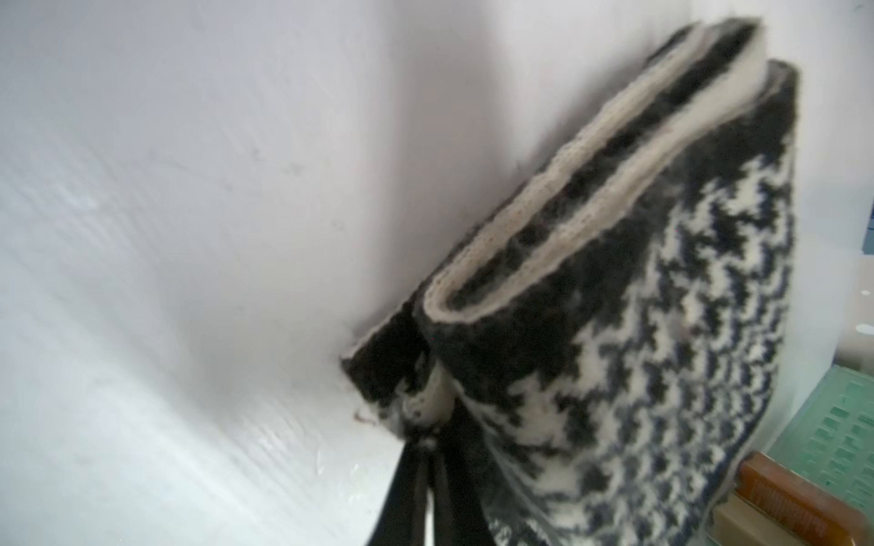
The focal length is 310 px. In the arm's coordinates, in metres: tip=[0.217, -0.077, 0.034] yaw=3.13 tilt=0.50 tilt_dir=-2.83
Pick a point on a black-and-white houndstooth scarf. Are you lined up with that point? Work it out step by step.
Black-and-white houndstooth scarf: pixel (626, 235)
Going straight down, the gripper lands at: (404, 392)
Offset right in the picture ≈ 0.052 m
Offset up in the picture ≈ 0.059 m
Picture right, in the arm's axes = (cos(yaw), sin(yaw)) = (cos(3.13), sin(3.13)) = (-1.000, 0.012)
Picture up, in the arm's axes = (-sin(yaw), cos(yaw)) = (-0.012, -1.000)
Move = offset right * picture right + offset up * picture up = 0.052 * (-1.000, 0.012) + 0.059 * (-0.012, -1.000) = (-0.053, -0.058) m
New position = tip + move = (0.217, -0.077) + (-0.053, -0.058) = (0.164, -0.135) m
Length of the move = sqrt((-0.053)^2 + (-0.058)^2) = 0.079 m
Lined up (within 0.02 m)? 0.079 >= 0.02, so no
